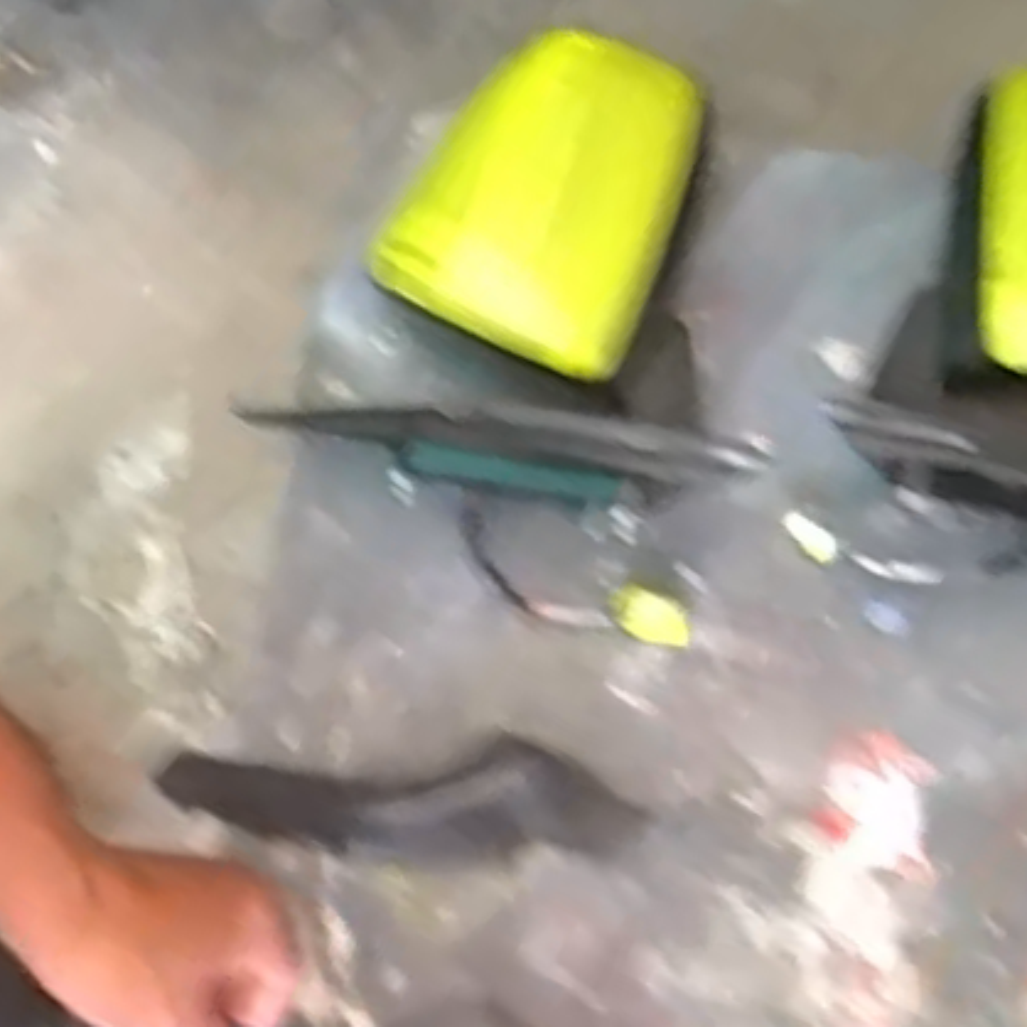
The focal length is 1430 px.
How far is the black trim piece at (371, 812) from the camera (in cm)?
67.0
